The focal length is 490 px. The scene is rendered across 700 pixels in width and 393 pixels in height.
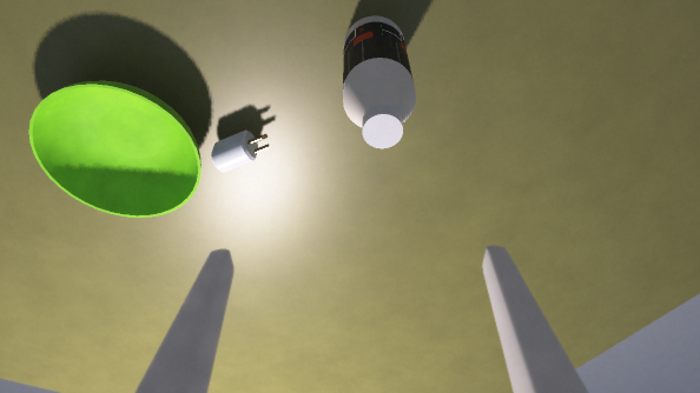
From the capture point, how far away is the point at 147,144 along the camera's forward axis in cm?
54.5

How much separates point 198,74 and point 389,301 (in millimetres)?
426

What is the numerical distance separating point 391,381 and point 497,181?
18.58 inches

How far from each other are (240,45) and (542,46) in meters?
0.294

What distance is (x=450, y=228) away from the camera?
637 mm

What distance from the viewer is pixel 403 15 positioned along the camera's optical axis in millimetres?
457

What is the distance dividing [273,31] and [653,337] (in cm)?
255.2

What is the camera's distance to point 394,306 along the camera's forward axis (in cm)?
74.2

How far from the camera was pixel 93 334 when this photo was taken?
78.6cm

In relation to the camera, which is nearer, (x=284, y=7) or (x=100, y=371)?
(x=284, y=7)

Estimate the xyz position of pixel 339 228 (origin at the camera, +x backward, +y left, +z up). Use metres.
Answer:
(-0.636, 0.013, -0.042)

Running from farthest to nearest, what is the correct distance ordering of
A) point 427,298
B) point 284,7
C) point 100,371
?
point 100,371, point 427,298, point 284,7

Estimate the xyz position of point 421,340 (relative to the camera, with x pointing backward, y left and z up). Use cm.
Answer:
(-80.1, -11.7, -23.5)

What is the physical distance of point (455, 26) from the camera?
1.520 feet

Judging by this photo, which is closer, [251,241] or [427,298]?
[251,241]

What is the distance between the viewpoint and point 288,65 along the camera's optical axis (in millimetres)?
489

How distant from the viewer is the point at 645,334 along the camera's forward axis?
2.324 metres
